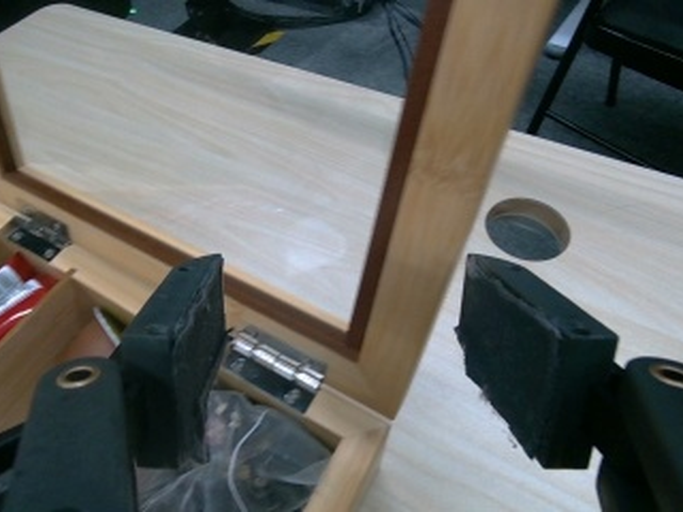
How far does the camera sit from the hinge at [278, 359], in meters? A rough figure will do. 0.17 meters
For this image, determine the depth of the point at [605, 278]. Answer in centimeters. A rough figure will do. 28 centimeters
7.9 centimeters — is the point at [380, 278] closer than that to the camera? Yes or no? no
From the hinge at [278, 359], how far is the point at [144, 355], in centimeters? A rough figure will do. 11 centimeters
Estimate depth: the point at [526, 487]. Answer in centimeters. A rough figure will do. 22 centimeters
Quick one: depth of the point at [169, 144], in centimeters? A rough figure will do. 35 centimeters
